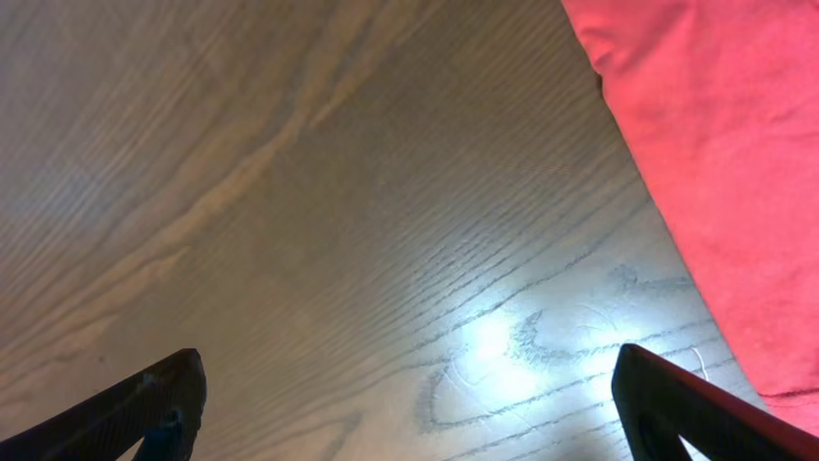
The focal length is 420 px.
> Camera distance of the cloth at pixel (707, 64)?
20.1cm.
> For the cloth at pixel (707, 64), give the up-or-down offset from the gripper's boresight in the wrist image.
Up 6.1cm.
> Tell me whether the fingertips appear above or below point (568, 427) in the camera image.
Above.
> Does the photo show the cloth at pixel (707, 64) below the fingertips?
No.
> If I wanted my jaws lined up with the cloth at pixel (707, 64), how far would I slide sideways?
Right 14.6cm.
